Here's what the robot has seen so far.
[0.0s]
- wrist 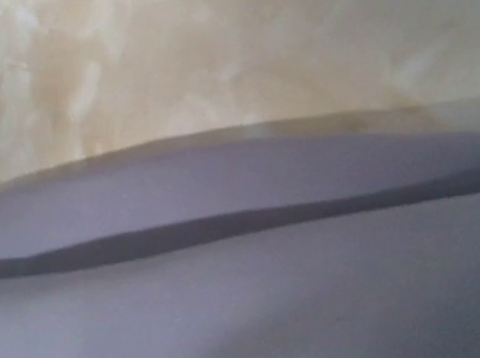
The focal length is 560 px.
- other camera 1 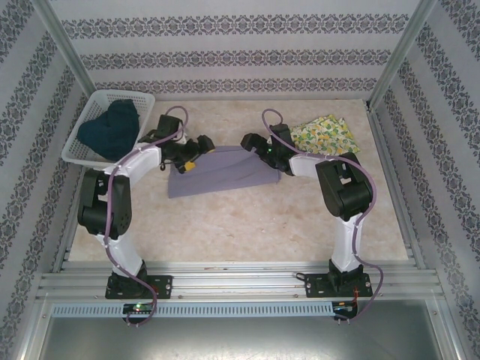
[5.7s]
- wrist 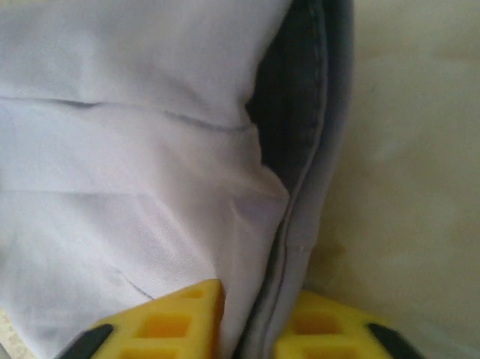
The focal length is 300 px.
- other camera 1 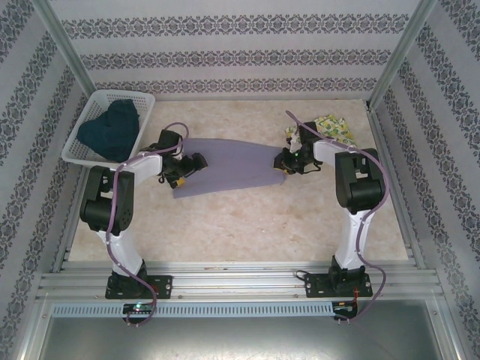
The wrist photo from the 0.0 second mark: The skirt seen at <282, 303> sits 14 cm from the camera.
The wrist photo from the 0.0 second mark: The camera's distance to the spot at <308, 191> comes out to 14 cm.
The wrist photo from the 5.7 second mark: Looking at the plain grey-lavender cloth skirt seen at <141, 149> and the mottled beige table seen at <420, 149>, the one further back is the plain grey-lavender cloth skirt.
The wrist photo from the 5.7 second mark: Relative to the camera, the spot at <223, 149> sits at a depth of 8 cm.
